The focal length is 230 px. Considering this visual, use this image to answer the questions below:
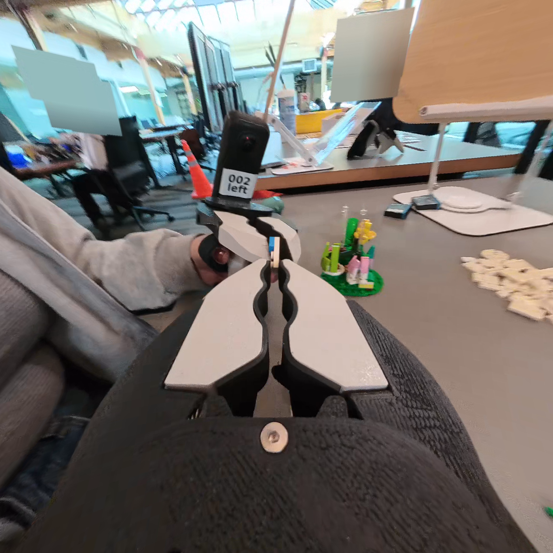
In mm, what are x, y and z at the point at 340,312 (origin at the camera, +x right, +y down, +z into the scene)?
(25, 14, 89)

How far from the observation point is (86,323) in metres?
0.276

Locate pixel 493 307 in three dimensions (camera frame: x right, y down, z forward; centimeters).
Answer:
(23.2, 3.3, 24.8)

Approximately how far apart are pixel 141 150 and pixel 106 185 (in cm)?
52.3

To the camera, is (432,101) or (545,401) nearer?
(545,401)

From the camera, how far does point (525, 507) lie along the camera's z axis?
0.427 feet

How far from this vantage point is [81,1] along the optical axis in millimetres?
3990

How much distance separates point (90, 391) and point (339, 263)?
15.04 inches

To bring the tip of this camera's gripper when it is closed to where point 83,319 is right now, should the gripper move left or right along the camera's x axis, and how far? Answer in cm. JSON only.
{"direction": "left", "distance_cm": 22.7}

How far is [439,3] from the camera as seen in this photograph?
15.04 inches

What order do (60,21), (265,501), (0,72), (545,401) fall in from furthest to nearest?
(60,21)
(0,72)
(545,401)
(265,501)

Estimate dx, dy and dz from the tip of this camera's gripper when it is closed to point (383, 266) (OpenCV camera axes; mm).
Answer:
(151, -5, 182)

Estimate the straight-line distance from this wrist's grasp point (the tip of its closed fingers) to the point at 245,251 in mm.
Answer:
27

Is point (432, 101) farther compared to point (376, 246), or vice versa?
point (432, 101)

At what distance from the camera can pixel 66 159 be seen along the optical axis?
2030 mm

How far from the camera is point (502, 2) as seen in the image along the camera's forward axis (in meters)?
0.331

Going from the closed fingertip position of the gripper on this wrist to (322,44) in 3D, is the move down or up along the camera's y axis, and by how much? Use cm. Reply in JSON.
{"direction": "up", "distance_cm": 477.9}

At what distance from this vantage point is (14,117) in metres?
4.305

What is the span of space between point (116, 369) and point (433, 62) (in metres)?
0.711

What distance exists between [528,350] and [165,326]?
0.365m

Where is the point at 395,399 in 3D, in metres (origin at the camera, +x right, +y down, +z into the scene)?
(0.031, 0.032, 0.061)

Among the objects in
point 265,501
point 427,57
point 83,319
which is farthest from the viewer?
point 427,57

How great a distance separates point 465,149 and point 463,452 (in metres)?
0.892

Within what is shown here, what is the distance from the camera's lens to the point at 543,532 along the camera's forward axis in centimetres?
12.3

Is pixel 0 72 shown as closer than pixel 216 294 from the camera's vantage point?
No

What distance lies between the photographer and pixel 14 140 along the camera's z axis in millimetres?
2089

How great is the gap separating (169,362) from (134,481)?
3.0 centimetres
